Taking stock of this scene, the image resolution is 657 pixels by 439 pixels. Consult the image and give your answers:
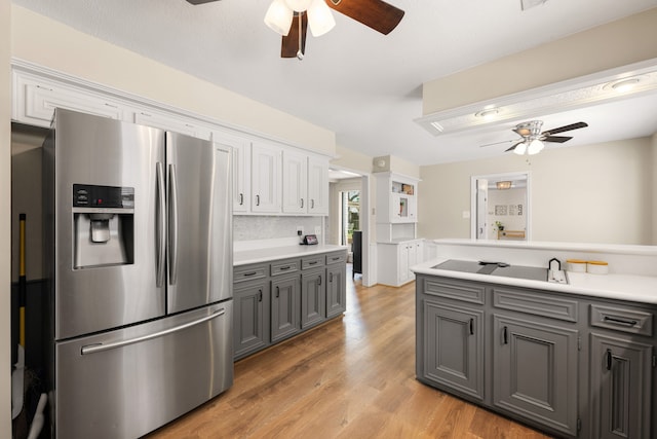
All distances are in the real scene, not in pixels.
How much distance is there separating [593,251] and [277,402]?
8.29ft

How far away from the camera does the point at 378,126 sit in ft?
12.6

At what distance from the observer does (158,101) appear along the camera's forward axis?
232 centimetres

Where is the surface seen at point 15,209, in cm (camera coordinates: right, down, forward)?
(-199, -7, 183)

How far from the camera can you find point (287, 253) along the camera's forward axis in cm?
312

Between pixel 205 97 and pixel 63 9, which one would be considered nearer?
pixel 63 9

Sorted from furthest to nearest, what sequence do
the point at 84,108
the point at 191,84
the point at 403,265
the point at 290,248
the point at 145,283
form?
the point at 403,265
the point at 290,248
the point at 191,84
the point at 84,108
the point at 145,283

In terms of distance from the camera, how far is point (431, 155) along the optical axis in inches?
225

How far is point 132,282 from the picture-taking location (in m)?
1.62

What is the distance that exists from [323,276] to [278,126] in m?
1.84

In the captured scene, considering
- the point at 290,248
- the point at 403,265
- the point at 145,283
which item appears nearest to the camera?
the point at 145,283

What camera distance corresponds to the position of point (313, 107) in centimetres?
325

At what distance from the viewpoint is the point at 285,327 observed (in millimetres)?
2965

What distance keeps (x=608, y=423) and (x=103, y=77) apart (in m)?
3.80

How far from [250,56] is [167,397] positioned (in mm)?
2431

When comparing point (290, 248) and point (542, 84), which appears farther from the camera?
point (290, 248)

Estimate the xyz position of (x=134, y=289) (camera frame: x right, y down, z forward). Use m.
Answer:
(-1.10, 0.40, 1.63)

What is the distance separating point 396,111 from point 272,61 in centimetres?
160

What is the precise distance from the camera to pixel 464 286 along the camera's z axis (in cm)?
204

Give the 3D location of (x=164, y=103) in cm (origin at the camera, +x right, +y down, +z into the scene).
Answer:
(-134, -95, 235)

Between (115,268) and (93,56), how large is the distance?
1558 mm

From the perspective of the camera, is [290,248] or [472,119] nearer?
[472,119]

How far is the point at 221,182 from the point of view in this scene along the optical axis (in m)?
2.05
